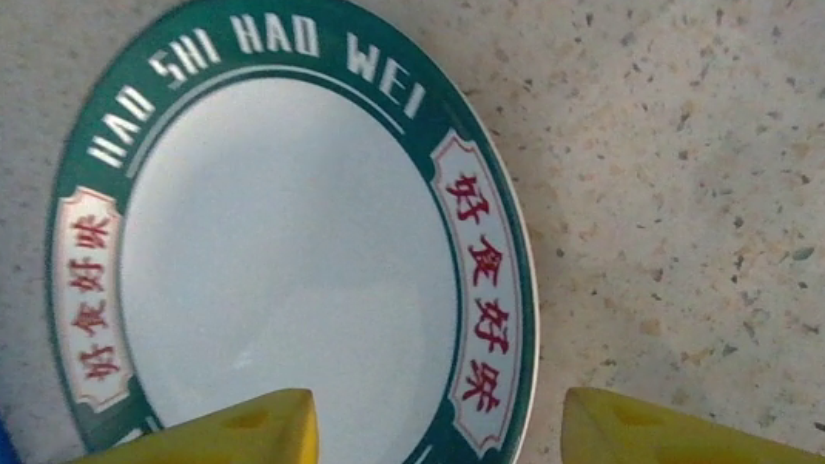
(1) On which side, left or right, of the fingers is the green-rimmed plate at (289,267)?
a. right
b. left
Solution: b
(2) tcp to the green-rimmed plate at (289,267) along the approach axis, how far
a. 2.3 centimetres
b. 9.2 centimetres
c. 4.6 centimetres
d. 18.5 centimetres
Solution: b
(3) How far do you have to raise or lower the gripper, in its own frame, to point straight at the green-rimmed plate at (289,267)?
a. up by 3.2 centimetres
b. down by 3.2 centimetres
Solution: b
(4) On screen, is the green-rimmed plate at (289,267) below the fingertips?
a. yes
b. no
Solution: b
